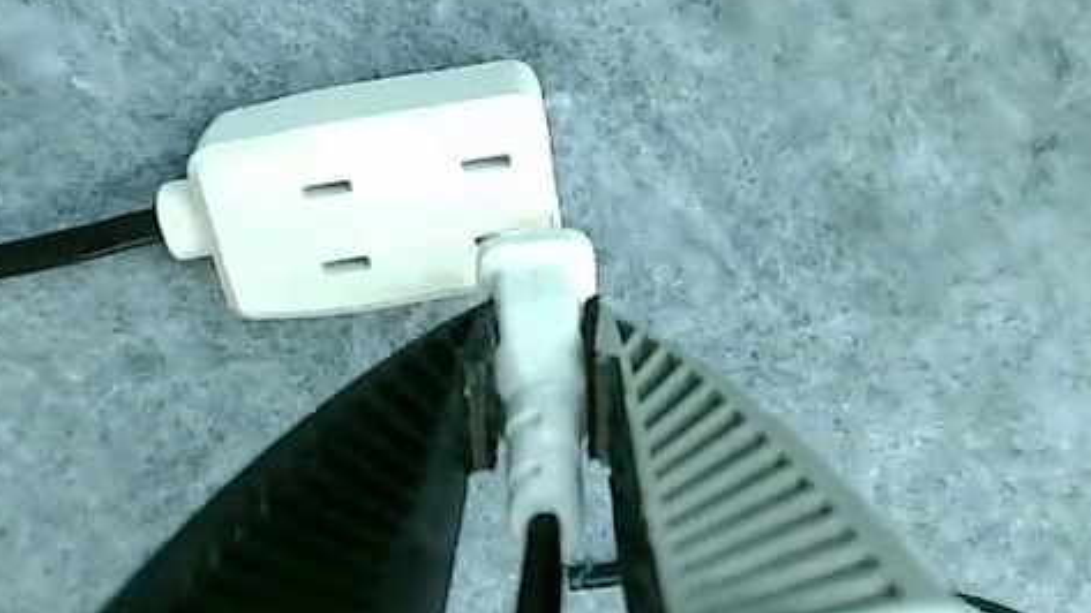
The real width of the white outlet block is roughly 1.2 inches.
distance from the white outlet block @ [370, 194] to the white two-prong plug @ [533, 296] is roughly 1.1 inches
The span of the white outlet block along its longest direction is 2.2 inches.
The camera sees the white two-prong plug at a depth of 5.3 inches.
